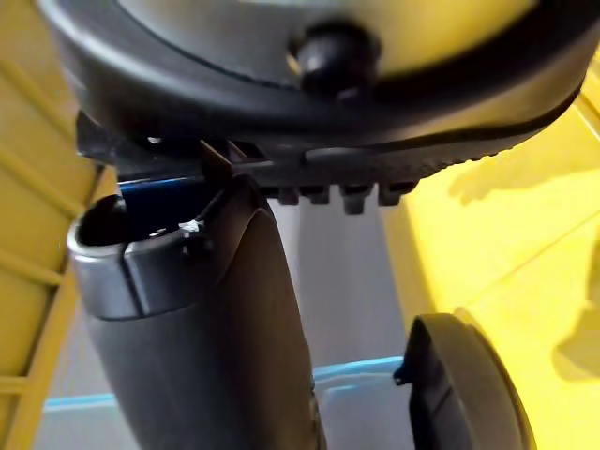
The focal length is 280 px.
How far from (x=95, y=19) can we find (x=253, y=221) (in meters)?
0.045

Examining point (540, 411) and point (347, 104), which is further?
point (540, 411)

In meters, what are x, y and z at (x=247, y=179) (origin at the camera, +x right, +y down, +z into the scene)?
(-0.015, -0.012, 0.070)

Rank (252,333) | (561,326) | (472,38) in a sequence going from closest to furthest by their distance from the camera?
(472,38), (252,333), (561,326)

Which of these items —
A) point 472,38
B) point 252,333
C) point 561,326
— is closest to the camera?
point 472,38

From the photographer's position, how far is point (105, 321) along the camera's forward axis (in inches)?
2.18

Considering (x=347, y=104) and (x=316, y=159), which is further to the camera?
(x=316, y=159)

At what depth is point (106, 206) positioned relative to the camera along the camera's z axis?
6.8 cm

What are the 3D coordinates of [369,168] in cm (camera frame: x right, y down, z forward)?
(1.7, -1.6, 7.5)

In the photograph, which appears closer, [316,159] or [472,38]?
[472,38]

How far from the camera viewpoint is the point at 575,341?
131 mm

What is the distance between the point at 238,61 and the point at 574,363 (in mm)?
186

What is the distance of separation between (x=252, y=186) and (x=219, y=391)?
0.155 feet

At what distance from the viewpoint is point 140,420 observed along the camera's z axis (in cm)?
6.2

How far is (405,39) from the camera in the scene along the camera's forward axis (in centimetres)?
4.5

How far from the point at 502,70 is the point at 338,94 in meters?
0.028

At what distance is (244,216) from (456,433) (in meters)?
0.195

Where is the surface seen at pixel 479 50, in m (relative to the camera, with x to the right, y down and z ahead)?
(0.028, -0.029, 0.046)

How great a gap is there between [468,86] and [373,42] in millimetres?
18

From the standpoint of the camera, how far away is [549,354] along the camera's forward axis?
0.147 m

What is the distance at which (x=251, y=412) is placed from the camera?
0.066 metres

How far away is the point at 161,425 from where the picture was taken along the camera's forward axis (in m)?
0.061

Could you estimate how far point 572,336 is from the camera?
132mm
